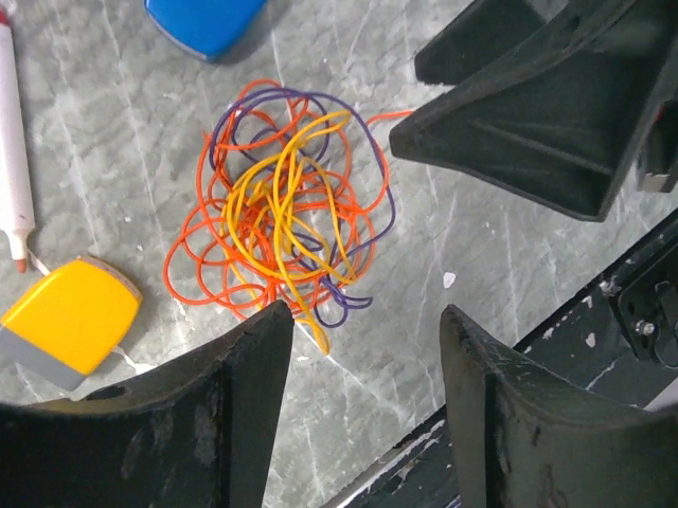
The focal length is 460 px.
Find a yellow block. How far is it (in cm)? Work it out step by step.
Pixel: (71, 316)
Opposite edges: (42, 350), (114, 270)
Apparent span = sqrt((114 - 42)^2 + (350 - 270)^2) = 108 px
Physical span ≈ 4.5 cm
Distance from the camera = focal length * physical span / apparent span = 460 * 4.5 / 108 = 19.2 cm
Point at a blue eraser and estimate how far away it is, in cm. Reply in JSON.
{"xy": [204, 25], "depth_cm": 20.4}
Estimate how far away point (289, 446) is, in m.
0.273
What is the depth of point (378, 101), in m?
0.260
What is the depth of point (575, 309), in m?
0.337
